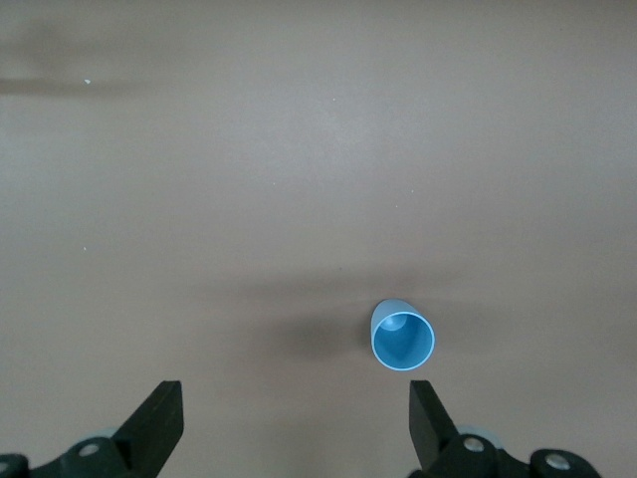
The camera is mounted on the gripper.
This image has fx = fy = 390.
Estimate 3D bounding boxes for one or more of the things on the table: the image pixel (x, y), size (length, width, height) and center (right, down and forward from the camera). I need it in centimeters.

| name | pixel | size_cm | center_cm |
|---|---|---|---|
| blue plastic cup | [402, 340] | [8.3, 7.8, 9.1] | [11.1, 12.3, 53.5] |

